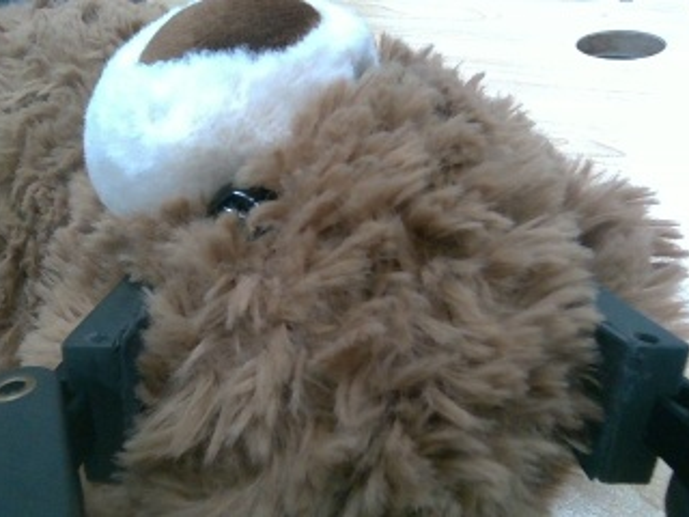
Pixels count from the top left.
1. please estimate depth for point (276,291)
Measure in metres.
Roughly 0.071 metres.
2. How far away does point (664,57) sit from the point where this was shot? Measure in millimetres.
Depth: 302 millimetres.
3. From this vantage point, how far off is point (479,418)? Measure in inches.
It's roughly 2.7 inches from the lens.
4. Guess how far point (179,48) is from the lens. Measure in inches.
The depth is 3.3 inches.
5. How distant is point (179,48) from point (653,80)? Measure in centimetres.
About 29.4 centimetres apart.
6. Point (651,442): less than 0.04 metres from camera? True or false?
false
